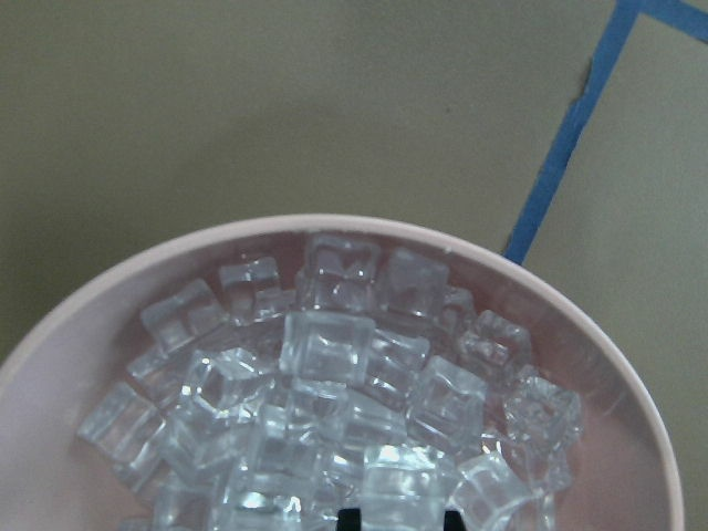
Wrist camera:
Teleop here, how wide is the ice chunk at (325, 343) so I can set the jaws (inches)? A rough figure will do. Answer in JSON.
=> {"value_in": 1}
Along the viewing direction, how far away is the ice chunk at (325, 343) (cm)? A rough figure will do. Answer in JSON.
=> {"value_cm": 16}
